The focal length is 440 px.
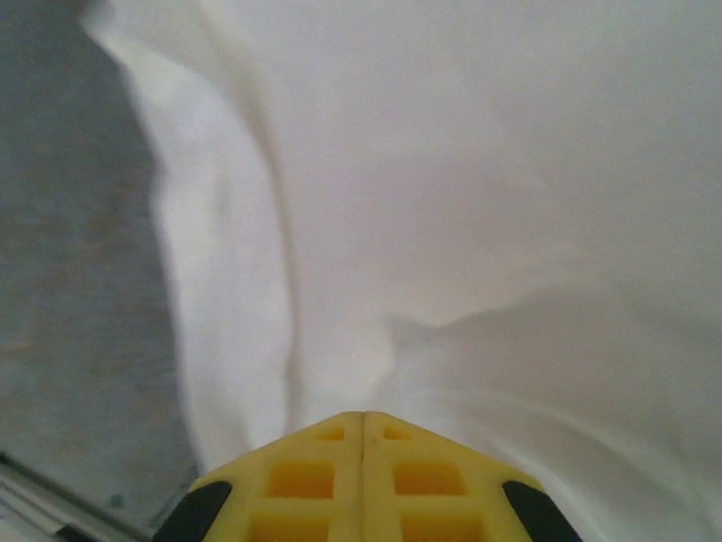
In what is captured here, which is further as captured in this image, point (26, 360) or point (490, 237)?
point (26, 360)

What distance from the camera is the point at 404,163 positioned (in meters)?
0.122

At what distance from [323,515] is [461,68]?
9.9 centimetres

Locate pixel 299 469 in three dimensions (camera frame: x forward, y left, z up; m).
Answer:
(0.072, 0.011, -0.033)

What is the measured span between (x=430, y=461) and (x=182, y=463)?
0.709ft

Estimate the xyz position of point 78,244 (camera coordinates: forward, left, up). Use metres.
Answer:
(0.241, 0.158, 0.013)

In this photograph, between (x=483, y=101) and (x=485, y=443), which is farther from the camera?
(x=485, y=443)

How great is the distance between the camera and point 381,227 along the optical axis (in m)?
0.131

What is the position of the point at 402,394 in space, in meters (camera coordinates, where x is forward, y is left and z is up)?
(0.143, -0.012, -0.041)

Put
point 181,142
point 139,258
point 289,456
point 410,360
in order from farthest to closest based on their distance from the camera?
point 139,258, point 181,142, point 410,360, point 289,456

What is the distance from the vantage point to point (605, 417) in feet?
0.358

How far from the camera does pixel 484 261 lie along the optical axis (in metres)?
0.116

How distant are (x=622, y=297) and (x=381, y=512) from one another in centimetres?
7.5

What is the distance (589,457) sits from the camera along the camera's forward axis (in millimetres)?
114

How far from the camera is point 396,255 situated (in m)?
0.131

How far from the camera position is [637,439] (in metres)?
0.106

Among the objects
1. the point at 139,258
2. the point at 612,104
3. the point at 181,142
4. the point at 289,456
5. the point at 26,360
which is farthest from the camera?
the point at 26,360

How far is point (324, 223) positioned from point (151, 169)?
0.307 feet

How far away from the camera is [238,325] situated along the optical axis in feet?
0.592

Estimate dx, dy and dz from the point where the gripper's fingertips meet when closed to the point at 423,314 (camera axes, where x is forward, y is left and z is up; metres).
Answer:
(0.037, -0.017, 0.021)

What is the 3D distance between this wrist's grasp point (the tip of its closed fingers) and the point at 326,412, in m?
0.075

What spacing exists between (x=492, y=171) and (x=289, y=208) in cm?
7.0

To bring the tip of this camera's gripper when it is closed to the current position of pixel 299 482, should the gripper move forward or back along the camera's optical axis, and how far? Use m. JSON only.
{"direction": "back", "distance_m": 0.020}

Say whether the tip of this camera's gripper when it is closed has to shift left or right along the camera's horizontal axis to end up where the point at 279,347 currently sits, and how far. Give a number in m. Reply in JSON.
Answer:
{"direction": "left", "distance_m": 0.034}

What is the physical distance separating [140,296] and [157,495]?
0.136m

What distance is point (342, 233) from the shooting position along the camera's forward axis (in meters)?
0.139
